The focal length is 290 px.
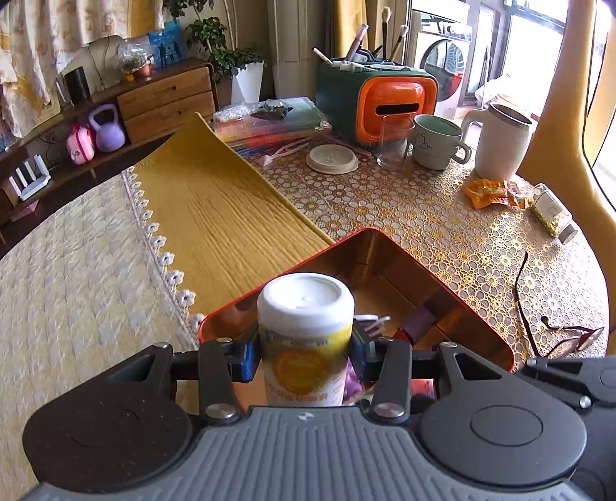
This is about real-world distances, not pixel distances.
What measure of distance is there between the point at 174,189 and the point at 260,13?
4.932 ft

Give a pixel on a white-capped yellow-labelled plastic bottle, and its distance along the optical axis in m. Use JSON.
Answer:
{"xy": [306, 328], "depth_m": 0.104}

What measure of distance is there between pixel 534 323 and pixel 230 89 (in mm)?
1623

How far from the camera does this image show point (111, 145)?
46.50 inches

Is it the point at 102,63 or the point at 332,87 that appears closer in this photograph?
the point at 332,87

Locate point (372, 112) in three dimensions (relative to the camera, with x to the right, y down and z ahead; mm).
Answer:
(107, -231, 413)

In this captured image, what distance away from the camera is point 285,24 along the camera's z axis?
117.7 centimetres

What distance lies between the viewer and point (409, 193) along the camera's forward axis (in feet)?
1.314

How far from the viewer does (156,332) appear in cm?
25.7

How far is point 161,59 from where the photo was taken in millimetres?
1234

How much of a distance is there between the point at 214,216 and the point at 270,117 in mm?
207

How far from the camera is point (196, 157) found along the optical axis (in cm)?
44.2

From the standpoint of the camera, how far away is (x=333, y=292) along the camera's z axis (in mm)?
116

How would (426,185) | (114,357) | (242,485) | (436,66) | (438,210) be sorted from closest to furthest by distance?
(242,485) → (114,357) → (438,210) → (426,185) → (436,66)

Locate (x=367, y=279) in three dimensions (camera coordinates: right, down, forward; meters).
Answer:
(0.064, 0.023, 0.292)

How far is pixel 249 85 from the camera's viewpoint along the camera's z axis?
1.382 metres

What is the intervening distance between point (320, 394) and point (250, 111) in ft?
1.591

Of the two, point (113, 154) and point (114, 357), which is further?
point (113, 154)
